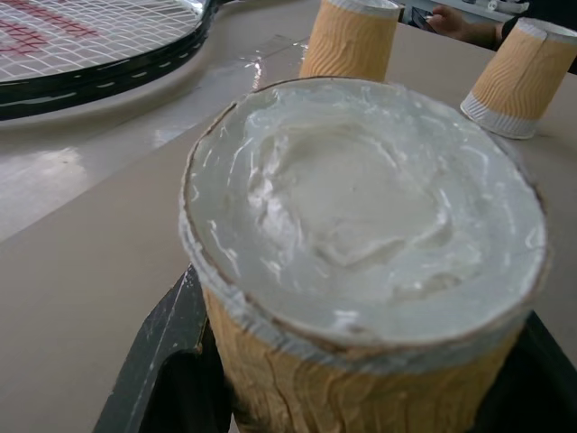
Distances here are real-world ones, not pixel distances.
Checking: how far is the point at x=92, y=279 from the point at x=292, y=41? Answer: approx. 353 mm
What's the distance to the point at x=529, y=59 from the camera position? Answer: approx. 279 mm
How far is the point at x=18, y=329 to the point at x=100, y=83? Answer: approx. 165 mm
Depth reading at the point at x=18, y=329? Answer: approx. 121 mm
The point at x=100, y=83 nearer to the lens than the point at x=292, y=41? Answer: yes
Depth check: is the point at x=92, y=279 in front of the point at x=48, y=162 from the camera's point of view? Answer: yes
Please report the distance between the lens and the point at x=99, y=125. Answer: approx. 222 mm
How far do you reckon the point at x=99, y=125 is from the point at x=529, y=59? Answer: approx. 325 mm
